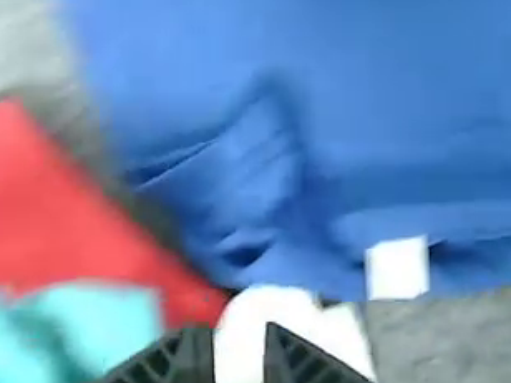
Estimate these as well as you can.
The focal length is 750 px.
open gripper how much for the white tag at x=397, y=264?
2 centimetres
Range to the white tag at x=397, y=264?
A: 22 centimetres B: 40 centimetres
A
